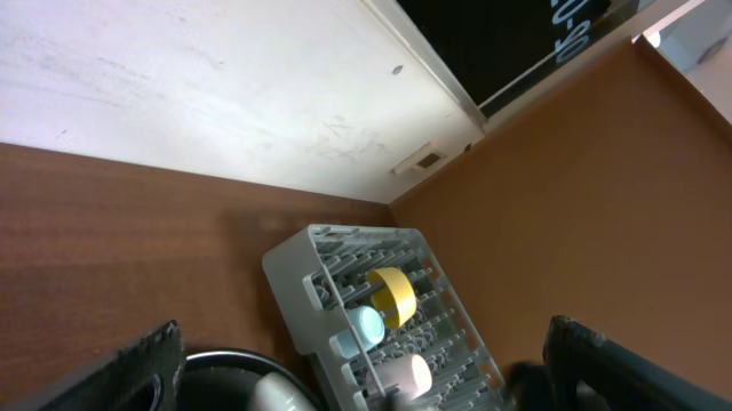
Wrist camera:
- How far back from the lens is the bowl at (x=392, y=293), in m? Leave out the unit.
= 0.653
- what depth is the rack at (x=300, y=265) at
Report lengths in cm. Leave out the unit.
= 56.0
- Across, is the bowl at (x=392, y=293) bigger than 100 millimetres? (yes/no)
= no
